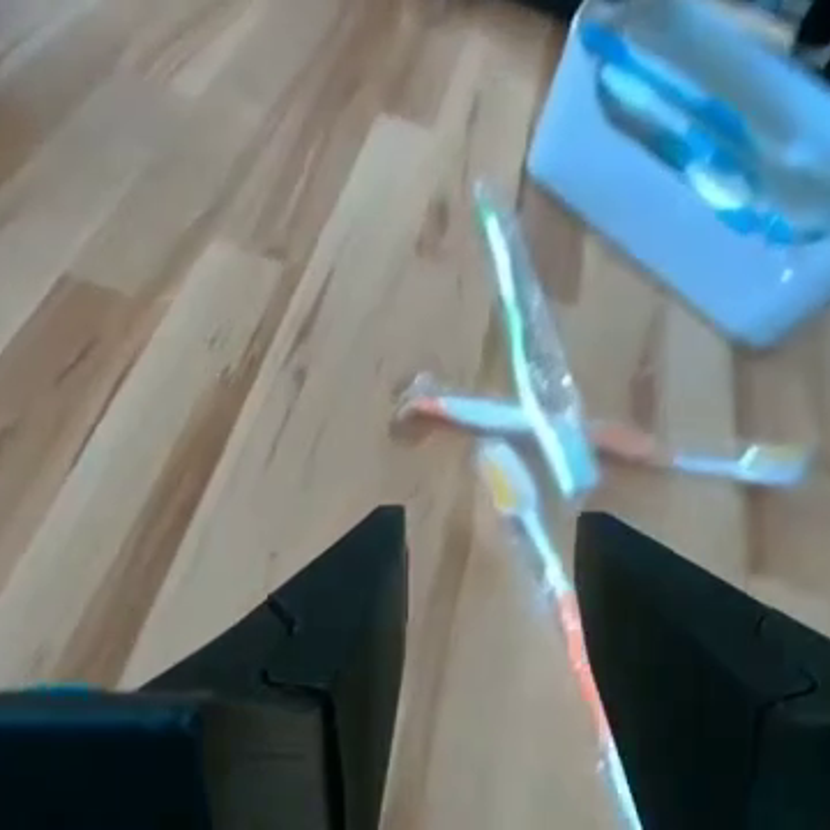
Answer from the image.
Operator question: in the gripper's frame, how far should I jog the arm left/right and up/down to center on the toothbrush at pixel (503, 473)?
Right 2.4 cm; down 7.1 cm.

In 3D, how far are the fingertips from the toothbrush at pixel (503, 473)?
Around 20.3 cm.

